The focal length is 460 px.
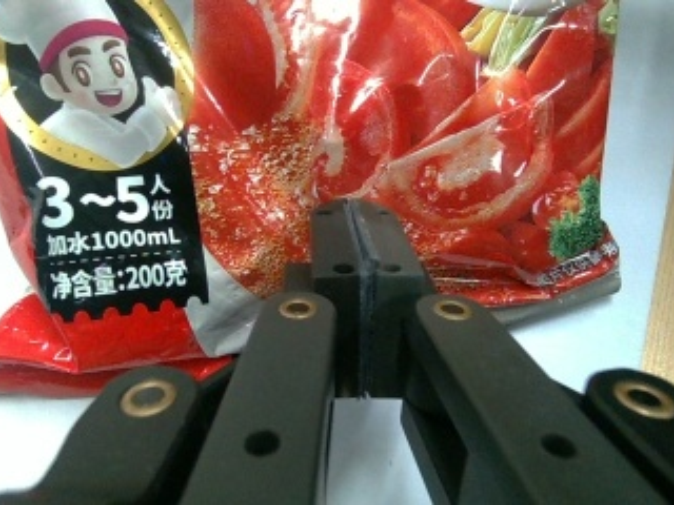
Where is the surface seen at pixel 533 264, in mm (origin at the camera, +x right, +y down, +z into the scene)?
(49, 3, 116)

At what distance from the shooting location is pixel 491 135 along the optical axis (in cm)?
11.5

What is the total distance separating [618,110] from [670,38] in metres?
0.068

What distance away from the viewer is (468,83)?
114mm

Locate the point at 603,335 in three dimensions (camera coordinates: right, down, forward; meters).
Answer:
(0.074, 0.023, 0.129)

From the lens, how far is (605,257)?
0.128 m

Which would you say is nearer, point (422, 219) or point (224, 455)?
point (224, 455)

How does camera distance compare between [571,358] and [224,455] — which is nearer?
[224,455]

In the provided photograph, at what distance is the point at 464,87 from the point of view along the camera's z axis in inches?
4.46

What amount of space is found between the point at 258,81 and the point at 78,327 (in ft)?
0.212

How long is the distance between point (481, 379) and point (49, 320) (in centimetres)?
8.6

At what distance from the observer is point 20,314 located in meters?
0.091

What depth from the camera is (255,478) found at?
4.4cm

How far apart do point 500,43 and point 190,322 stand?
100 mm

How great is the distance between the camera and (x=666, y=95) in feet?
0.626

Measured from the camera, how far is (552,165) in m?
0.119

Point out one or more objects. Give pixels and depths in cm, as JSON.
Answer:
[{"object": "packet", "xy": [293, 135], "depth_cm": 10.5}]

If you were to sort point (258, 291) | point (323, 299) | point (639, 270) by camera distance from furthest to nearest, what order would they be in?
point (639, 270)
point (258, 291)
point (323, 299)
